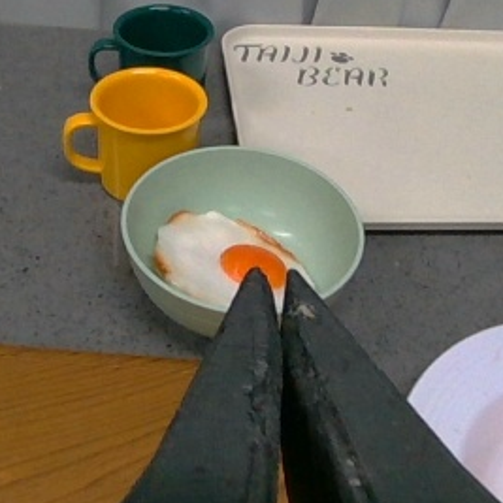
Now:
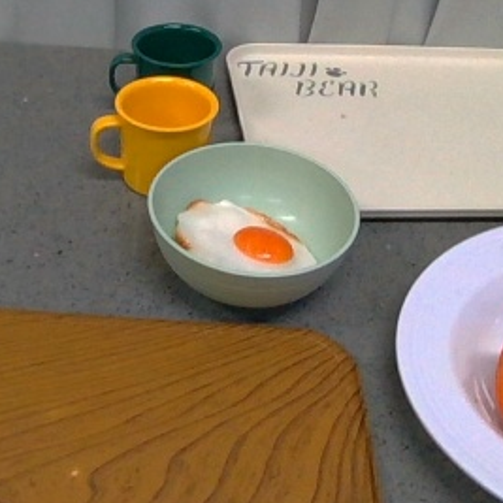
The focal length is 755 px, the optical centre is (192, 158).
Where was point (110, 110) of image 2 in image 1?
[85, 107]
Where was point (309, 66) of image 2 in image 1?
[313, 51]
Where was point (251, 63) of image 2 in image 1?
[249, 46]
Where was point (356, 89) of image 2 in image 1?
[365, 77]
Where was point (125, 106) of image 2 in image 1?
[101, 104]
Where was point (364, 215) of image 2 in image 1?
[369, 229]
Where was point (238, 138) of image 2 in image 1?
[230, 135]
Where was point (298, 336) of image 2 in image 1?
hidden
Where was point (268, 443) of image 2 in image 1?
out of view
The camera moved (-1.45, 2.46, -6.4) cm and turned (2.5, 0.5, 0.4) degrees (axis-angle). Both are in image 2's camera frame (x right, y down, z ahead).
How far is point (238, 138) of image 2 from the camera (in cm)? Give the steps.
Match in image 1: (230, 135)
Lens distortion: small
Without the rotation = (230, 135) rotated by (-2.5, -0.5, -0.4) degrees = (223, 168)
Parallax in y = 168 - 138 = 30 px
Pixels from centre = 168 - 158 = 10 px
Depth = (focal length × move down - pixels from centre × move ahead) / parallax = (755 × 2.46 - 10 × (-6.4)) / 30 = (1857.3 - (-64)) / 30 = 1921.3 / 30 = 64.0 cm
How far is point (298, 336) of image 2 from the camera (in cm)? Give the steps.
Match in image 1: hidden, so can't triangulate
Depth by eye ≈ 45.1 cm
